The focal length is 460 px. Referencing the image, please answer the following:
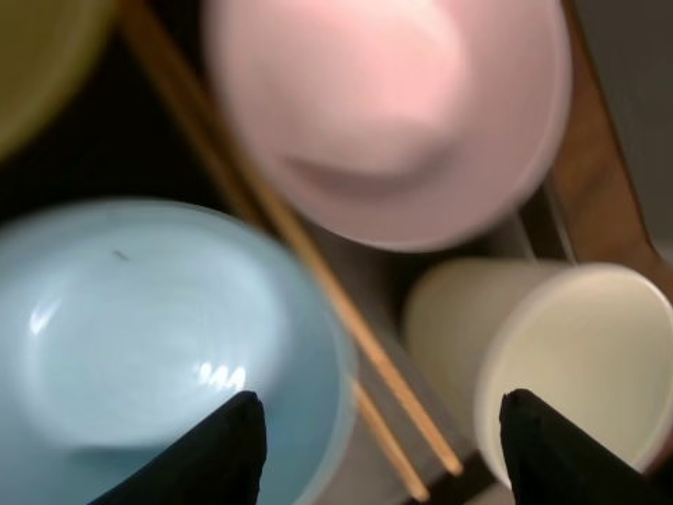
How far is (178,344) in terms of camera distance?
0.181 metres

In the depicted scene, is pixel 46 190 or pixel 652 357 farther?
pixel 46 190

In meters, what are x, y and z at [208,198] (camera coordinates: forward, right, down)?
(0.176, -0.048, -0.020)

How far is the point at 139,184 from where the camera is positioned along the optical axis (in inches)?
6.71

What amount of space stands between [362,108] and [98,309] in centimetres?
12.5

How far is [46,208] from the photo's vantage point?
165mm

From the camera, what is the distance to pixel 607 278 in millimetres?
126

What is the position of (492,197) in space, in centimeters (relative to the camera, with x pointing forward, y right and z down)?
(15.4, 5.4, -1.9)

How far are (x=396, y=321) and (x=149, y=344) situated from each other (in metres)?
0.100

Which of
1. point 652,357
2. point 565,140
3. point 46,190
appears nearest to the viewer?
point 652,357

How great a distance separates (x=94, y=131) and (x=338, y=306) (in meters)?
0.111

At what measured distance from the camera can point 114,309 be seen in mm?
174

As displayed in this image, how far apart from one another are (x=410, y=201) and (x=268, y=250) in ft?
0.194

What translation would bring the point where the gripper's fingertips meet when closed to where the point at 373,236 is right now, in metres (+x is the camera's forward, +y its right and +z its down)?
(0.052, 0.004, -0.039)

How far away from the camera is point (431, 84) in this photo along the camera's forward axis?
189 mm

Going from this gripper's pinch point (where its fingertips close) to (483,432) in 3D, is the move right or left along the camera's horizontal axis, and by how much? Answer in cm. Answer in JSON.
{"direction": "right", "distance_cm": 3.2}

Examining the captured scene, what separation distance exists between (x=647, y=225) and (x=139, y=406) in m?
0.258

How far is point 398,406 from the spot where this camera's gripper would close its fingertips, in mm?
119

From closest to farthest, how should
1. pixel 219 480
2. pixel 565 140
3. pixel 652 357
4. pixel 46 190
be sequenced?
1. pixel 219 480
2. pixel 652 357
3. pixel 46 190
4. pixel 565 140

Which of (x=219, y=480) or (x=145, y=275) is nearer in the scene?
(x=219, y=480)

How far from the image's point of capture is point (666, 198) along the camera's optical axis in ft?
0.695

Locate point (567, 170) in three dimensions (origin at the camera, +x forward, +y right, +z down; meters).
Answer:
(0.216, 0.115, -0.041)

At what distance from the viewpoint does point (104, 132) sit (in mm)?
166

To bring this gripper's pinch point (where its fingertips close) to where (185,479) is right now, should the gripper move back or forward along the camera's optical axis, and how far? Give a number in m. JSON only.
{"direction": "back", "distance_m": 0.027}

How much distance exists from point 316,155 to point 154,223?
66mm

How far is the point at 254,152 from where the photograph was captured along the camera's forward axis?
13.7cm
